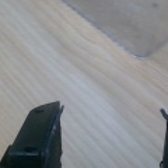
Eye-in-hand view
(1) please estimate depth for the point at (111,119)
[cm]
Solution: about 20.1 centimetres
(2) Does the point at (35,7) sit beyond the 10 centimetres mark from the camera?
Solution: yes
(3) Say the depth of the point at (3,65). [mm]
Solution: about 226 millimetres
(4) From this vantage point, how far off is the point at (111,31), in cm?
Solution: about 24.1 centimetres
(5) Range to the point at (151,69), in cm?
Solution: about 22.9 centimetres
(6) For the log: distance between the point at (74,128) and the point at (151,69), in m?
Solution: about 0.076 metres
